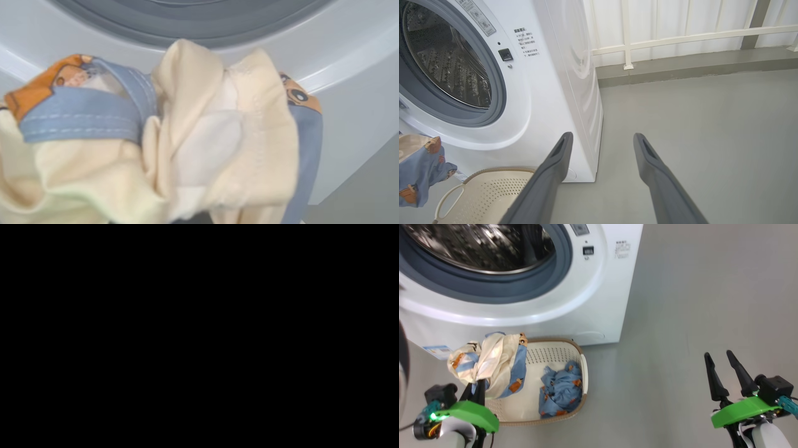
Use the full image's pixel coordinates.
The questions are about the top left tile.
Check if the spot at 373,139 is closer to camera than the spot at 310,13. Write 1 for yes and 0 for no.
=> 0
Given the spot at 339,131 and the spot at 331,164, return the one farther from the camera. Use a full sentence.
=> Of the spot at 339,131 and the spot at 331,164, the one with the larger depth is the spot at 331,164.
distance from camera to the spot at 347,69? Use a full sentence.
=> The spot at 347,69 appears at a camera distance of 31 cm.
